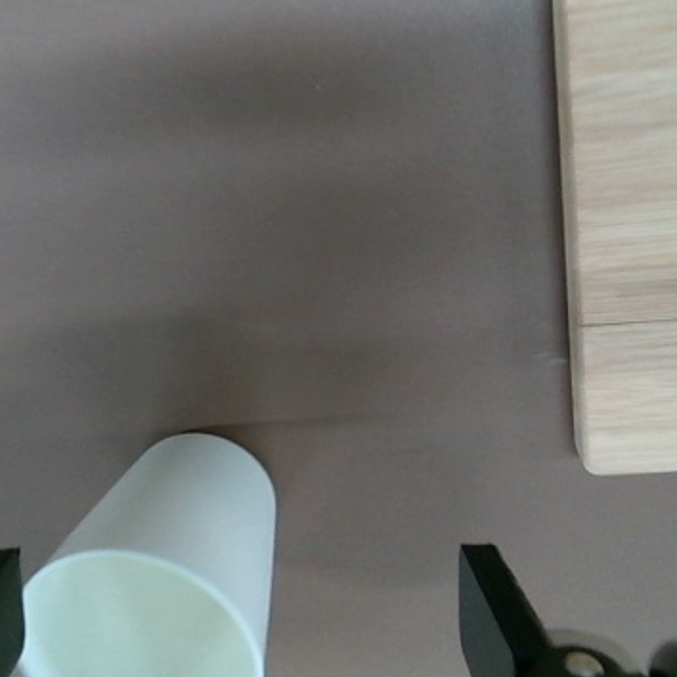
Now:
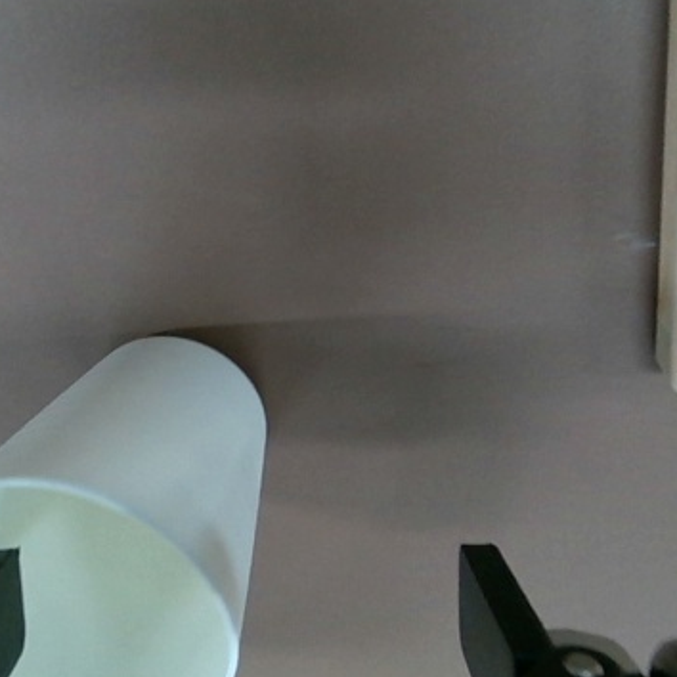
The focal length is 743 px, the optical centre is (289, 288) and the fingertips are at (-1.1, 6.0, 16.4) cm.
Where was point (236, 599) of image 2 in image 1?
[263, 635]
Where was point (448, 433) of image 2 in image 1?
[420, 506]
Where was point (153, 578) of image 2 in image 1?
[191, 626]
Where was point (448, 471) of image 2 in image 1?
[422, 536]
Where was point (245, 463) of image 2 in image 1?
[264, 534]
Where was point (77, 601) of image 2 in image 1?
[129, 644]
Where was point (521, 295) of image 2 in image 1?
[470, 399]
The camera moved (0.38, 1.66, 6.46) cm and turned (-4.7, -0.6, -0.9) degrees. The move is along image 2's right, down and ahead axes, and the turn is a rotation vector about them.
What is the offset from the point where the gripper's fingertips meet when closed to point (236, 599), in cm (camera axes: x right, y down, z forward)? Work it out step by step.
Match in image 1: (263, 635)
Lens distortion: small
With the camera's turn undone = (263, 635) rotated by (4.7, 0.6, 0.9) degrees = (267, 563)
Shift in y = 563 - 599 = -36 px
Pixels from centre = 563 - 288 = 275 px
Depth = (focal length * move down - pixels from centre * move ahead) / shift = (743 * 1.66 - 275 * 6.46) / (-36) = (1233.38 - 1776.5) / (-36) = -543.12 / (-36) = 15.1 cm
Right of the camera = (x - centre x) * depth / focal length = (236 - 289) * 15.1 / 743 = -1.1 cm
Down from the camera = (y - centre y) * depth / focal length = (599 - 288) * 15.1 / 743 = 6.3 cm
Offset = (right, down, depth) - fingertips = (-1.1, 6.3, 15.1) - (-1.1, 6.0, 16.4) = (0.0, 0.3, -1.3) cm
Is that point where the fingertips would close? yes
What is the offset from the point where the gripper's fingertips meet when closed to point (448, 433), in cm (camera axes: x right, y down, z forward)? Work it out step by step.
Match in image 1: (420, 506)
Lens distortion: small
With the camera's turn undone = (420, 506) rotated by (4.7, 0.6, 0.9) degrees = (422, 444)
Shift in x = 422 - 448 = -26 px
Pixels from centre = 422 - 289 = 133 px
Depth = (focal length * move right - pixels from centre * move ahead) / shift = (743 * 0.38 - 133 * 6.46) / (-26) = (282.34 - 859.18) / (-26) = -576.84 / (-26) = 22.2 cm
Right of the camera = (x - centre x) * depth / focal length = (448 - 289) * 22.2 / 743 = 4.8 cm
Down from the camera = (y - centre y) * depth / focal length = (433 - 288) * 22.2 / 743 = 4.3 cm
Offset = (right, down, depth) - fingertips = (4.8, 4.3, 22.2) - (-1.1, 6.0, 16.4) = (5.9, -1.7, 5.8) cm
Is that point where the fingertips would close? no
